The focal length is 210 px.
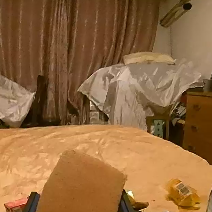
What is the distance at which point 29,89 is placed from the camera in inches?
103.10

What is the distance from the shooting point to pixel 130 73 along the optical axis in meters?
2.32

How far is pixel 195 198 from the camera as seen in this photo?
438 mm

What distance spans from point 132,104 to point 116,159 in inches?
54.41

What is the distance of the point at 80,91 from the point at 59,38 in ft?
2.52

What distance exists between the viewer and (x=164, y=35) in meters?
3.07

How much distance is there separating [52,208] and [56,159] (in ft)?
2.45

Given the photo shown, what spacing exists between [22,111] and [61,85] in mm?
698

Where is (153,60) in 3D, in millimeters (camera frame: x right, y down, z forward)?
(613, -588, 2600)

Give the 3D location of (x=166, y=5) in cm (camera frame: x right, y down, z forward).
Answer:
(99.5, -162.6, 299.2)

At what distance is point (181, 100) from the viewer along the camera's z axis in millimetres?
2137

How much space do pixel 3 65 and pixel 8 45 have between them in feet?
0.95

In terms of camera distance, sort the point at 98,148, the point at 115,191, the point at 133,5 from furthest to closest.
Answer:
the point at 133,5 → the point at 98,148 → the point at 115,191

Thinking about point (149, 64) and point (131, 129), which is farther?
point (149, 64)

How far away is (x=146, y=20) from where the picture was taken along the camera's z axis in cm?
299.8

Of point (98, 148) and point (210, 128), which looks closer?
point (98, 148)

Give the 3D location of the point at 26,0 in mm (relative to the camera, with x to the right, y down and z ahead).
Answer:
(-1024, -1523, 2511)

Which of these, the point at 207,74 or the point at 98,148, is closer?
the point at 98,148

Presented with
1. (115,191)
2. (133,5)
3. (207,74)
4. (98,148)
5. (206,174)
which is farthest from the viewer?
(133,5)

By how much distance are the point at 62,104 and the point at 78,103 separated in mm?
203

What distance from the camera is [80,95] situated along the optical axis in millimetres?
2676

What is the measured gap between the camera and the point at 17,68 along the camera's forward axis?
258.5cm

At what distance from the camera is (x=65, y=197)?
9.4 centimetres
